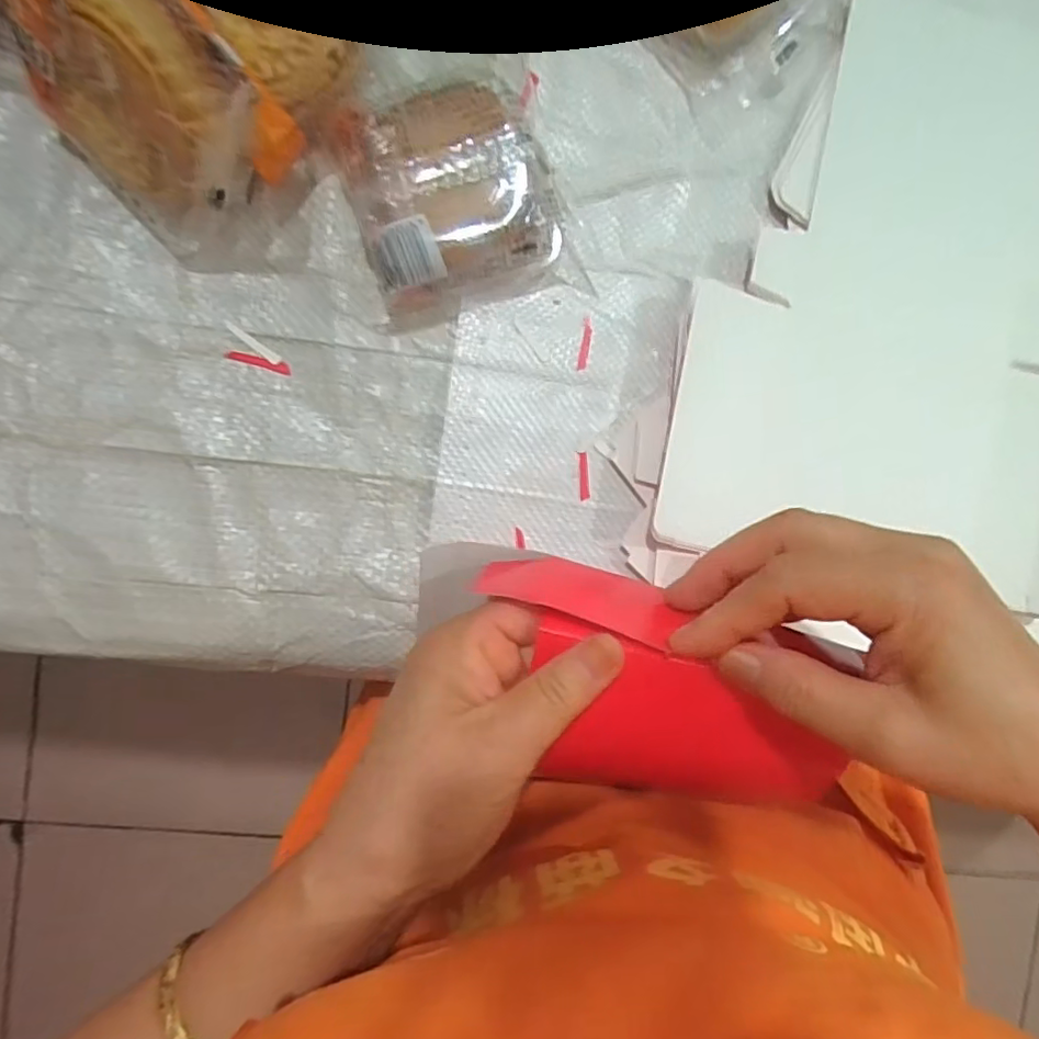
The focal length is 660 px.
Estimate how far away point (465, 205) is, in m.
0.280
